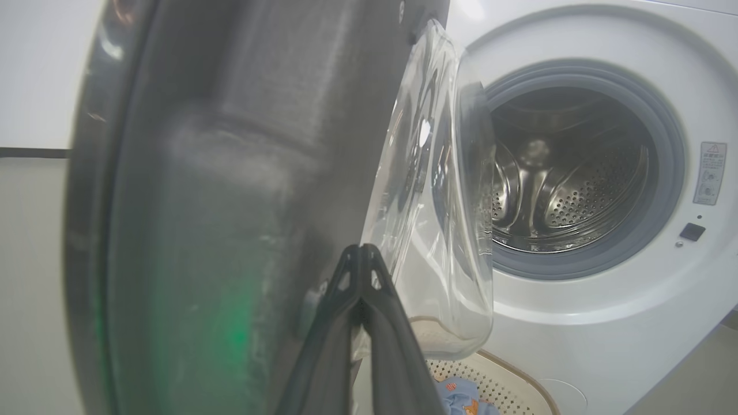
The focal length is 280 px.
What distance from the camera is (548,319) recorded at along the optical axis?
0.47m

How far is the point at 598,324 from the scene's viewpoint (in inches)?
16.93

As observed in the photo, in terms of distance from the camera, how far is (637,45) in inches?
12.47

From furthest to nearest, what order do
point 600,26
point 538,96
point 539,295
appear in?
1. point 539,295
2. point 538,96
3. point 600,26

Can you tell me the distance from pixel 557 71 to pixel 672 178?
199 mm

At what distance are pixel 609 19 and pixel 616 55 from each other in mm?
43

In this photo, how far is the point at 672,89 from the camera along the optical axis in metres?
0.32

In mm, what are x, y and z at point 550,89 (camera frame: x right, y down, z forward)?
(247, -154, 380)

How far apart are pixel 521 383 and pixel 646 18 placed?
21.95 inches

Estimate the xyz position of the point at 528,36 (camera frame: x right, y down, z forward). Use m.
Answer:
(0.205, -0.213, 0.355)

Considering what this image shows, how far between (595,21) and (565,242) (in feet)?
1.02

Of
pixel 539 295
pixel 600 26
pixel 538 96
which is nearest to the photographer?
pixel 600 26

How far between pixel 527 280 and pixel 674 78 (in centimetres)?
33.6

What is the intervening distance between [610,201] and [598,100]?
151mm

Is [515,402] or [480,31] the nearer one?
[480,31]

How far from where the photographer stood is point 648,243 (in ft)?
1.26

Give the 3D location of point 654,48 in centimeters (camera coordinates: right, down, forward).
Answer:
(33.2, -18.0, 31.0)

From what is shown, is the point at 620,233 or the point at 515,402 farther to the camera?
the point at 515,402

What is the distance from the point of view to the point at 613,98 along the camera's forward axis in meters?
0.35

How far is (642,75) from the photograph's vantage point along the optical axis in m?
0.33

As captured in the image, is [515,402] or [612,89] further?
[515,402]

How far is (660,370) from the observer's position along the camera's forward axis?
0.41m

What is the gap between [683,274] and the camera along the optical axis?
36.7 centimetres
